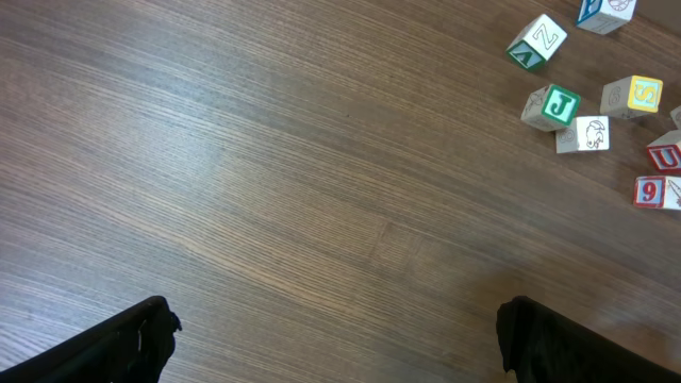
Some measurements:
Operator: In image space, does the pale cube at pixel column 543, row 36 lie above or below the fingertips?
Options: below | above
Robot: above
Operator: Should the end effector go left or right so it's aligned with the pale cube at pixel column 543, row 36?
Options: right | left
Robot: right
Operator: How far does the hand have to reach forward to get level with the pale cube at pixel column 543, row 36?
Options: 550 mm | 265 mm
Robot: 265 mm
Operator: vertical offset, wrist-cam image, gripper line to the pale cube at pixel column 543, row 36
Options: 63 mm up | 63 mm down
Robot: 63 mm up
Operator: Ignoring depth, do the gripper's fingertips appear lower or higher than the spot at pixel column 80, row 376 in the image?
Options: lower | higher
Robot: higher
